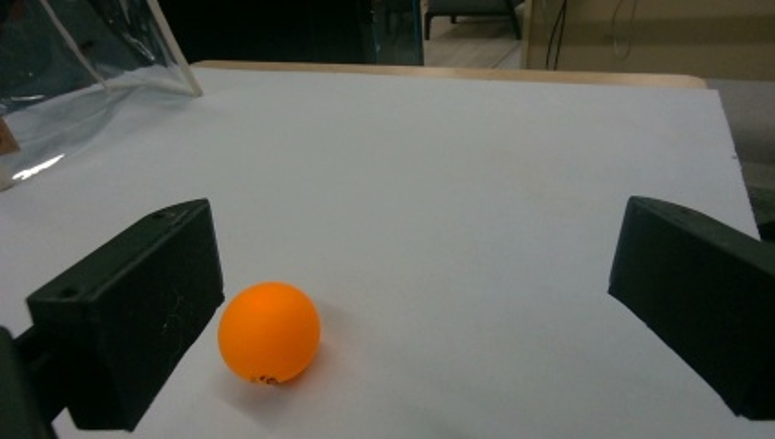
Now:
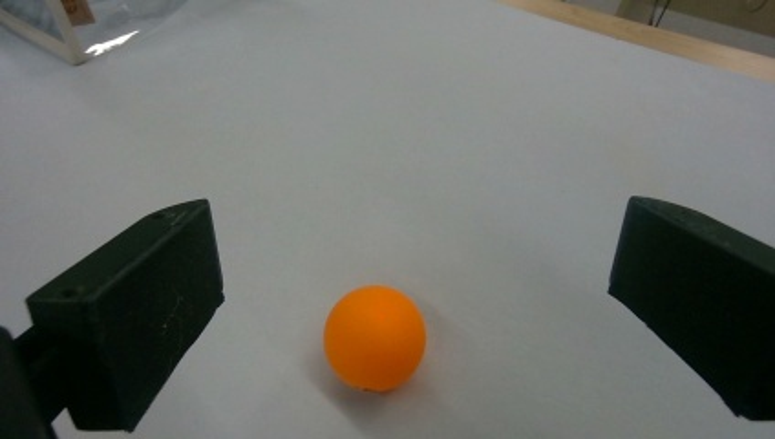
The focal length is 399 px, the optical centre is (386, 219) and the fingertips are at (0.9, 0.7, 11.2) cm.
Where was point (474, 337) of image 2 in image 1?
[375, 322]
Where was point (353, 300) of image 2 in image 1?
[243, 297]
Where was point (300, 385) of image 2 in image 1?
[210, 403]
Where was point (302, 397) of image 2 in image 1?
[209, 414]
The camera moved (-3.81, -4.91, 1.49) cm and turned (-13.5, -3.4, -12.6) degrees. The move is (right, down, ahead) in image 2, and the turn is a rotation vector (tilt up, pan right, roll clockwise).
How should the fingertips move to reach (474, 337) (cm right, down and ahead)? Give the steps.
Match in image 1: (375, 322)
Lens distortion: small
Corrected for the turn = (375, 322) rotated by (13.5, 3.4, 12.6) degrees = (387, 224)
Disparity in y = 224 - 337 = -113 px
Pixels from centre = 224 - 219 = 5 px
Depth = (focal length * move down - pixels from centre * move ahead) / disparity = (399 * (-4.91) - 5 * 1.49) / (-113) = (-1959.09 - 7.45) / (-113) = -1966.54 / (-113) = 17.4 cm
Right of the camera = (x - centre x) * depth / focal length = (474 - 386) * 17.4 / 399 = 3.8 cm
Down from the camera = (y - centre y) * depth / focal length = (337 - 219) * 17.4 / 399 = 5.1 cm
From the fingertips = (right, down, depth) - fingertips = (3.8, 5.1, 17.4) - (0.9, 0.7, 11.2) = (2.9, 4.4, 6.2) cm
Between the fingers? no
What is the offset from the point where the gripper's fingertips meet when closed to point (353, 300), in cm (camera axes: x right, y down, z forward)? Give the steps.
Match in image 1: (243, 297)
Lens distortion: small
Corrected for the turn = (243, 297) rotated by (13.5, 3.4, 12.6) degrees = (267, 173)
Disparity in y = 173 - 300 = -127 px
Pixels from centre = 173 - 219 = -46 px
Depth = (focal length * move down - pixels from centre * move ahead) / disparity = (399 * (-4.91) - (-46) * 1.49) / (-127) = (-1959.09 - (-68.54)) / (-127) = -1890.55 / (-127) = 14.9 cm
Right of the camera = (x - centre x) * depth / focal length = (353 - 386) * 14.9 / 399 = -1.2 cm
Down from the camera = (y - centre y) * depth / focal length = (300 - 219) * 14.9 / 399 = 3.0 cm
From the fingertips = (right, down, depth) - fingertips = (-1.2, 3.0, 14.9) - (0.9, 0.7, 11.2) = (-2.1, 2.3, 3.7) cm
Between the fingers? no
